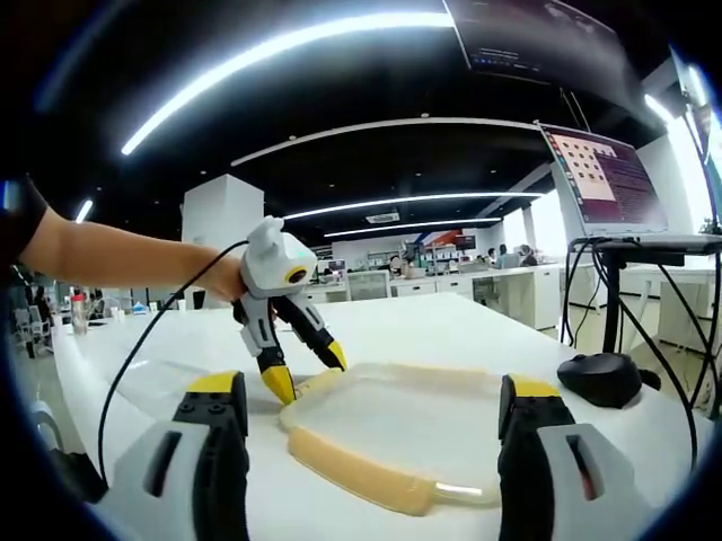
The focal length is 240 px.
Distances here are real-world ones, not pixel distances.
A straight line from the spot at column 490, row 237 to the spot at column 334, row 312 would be 5.23 metres long.
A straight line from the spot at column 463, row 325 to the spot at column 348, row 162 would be 3.60 metres long.
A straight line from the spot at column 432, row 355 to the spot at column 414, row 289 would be 2.20 metres long.
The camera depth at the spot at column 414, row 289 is 2.51 metres.
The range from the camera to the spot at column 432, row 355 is 0.34 metres.
